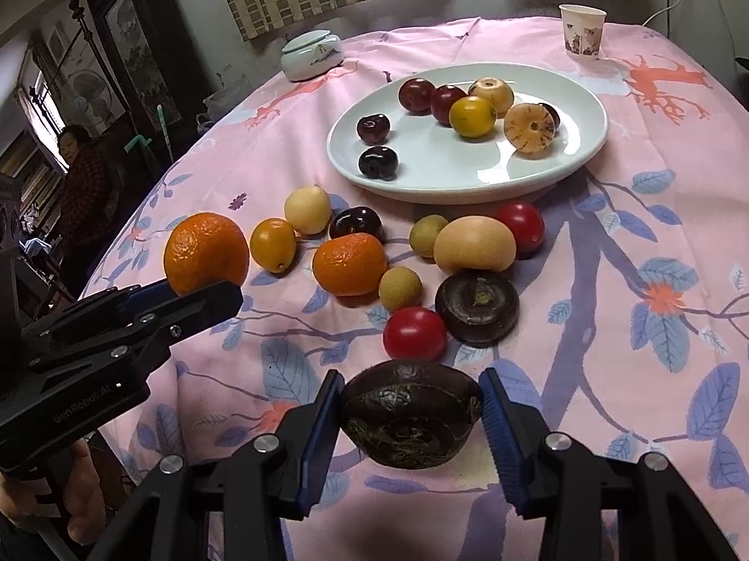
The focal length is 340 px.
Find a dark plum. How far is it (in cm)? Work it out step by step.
Position in the image: (358, 223)
Opposite edges: (331, 222), (382, 222)
Apparent size = 382 − 331 = 51 px
Physical size ≈ 3.5 cm
Distance = focal length × physical size / apparent size = 340 × 3.5 / 51 = 23.3 cm
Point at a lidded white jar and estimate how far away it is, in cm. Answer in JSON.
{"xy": [311, 56], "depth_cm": 53.3}
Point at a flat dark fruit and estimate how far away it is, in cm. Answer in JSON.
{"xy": [477, 307], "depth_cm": 17.1}
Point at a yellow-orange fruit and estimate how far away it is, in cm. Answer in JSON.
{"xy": [274, 244], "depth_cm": 23.0}
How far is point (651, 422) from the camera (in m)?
0.126
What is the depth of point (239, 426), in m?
0.165
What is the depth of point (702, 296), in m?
0.150
